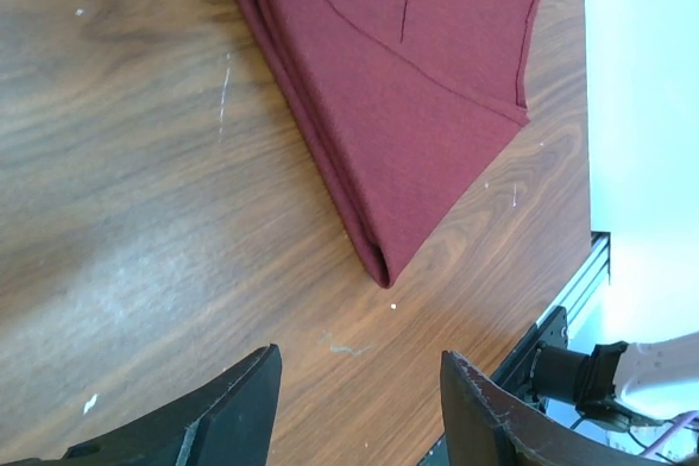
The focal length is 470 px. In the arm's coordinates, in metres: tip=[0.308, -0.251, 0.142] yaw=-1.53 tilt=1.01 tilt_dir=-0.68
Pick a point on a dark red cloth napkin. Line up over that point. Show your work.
Dark red cloth napkin: pixel (402, 87)
Going straight down, the gripper lands at: (180, 300)
Gap right in the picture: about 0.169 m
Gap up in the picture: about 0.133 m
Picture right, in the arm's axes = (cos(yaw), sin(yaw)) = (cos(-1.53), sin(-1.53)) = (0.041, -0.999)
Picture up, in the arm's axes = (-sin(yaw), cos(yaw)) = (0.999, 0.041)
Move = gap right * picture right + gap up * picture up = 0.169 * (0.041, -0.999) + 0.133 * (0.999, 0.041) = (0.140, -0.163) m
Target = tip + move = (0.308, -0.251) + (0.140, -0.163) = (0.448, -0.414) m
Distance to move = sqrt(0.140^2 + (-0.163)^2) = 0.215 m
Lined up to begin with (within 0.02 m)? 0.215 >= 0.02, so no
